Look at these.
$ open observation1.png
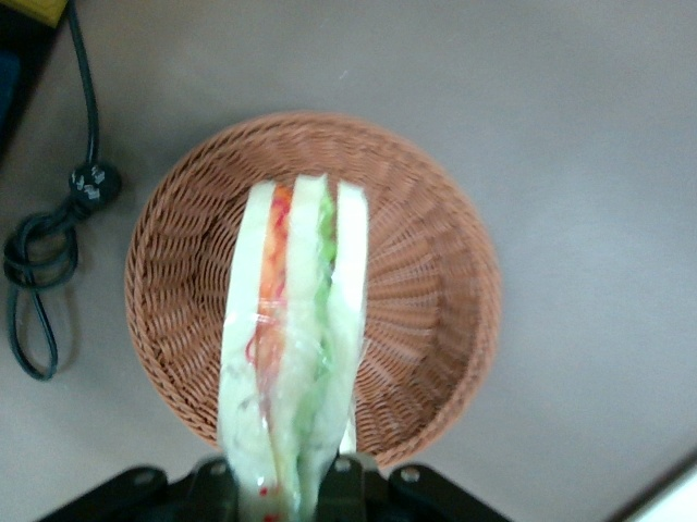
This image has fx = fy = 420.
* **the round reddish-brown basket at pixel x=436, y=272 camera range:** 35.4 cm.
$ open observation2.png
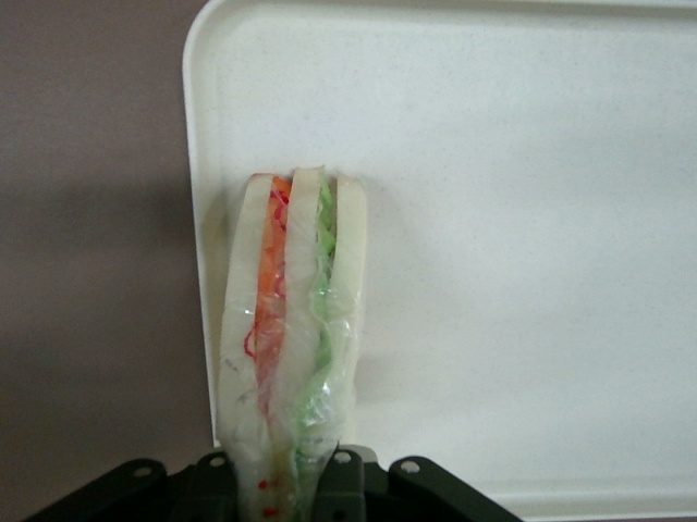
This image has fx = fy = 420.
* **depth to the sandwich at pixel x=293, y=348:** 12.3 cm.
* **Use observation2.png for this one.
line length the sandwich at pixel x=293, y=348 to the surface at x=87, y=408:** 16.5 cm.
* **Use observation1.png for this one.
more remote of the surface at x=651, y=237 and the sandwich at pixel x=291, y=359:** The surface at x=651, y=237.
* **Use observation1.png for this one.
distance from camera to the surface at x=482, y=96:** 33.8 cm.
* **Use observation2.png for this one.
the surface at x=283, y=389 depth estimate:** 11.9 cm.
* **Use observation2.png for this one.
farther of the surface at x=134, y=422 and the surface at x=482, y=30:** The surface at x=134, y=422.
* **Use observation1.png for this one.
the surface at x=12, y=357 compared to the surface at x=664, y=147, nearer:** The surface at x=664, y=147.
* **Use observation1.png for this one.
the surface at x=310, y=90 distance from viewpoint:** 34.8 cm.
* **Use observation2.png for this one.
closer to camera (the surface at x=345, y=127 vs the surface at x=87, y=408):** The surface at x=345, y=127.
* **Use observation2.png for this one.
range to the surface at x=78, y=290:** 20.4 cm.
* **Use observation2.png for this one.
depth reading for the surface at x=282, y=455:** 11.3 cm.
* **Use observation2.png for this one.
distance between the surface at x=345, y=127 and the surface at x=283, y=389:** 12.0 cm.
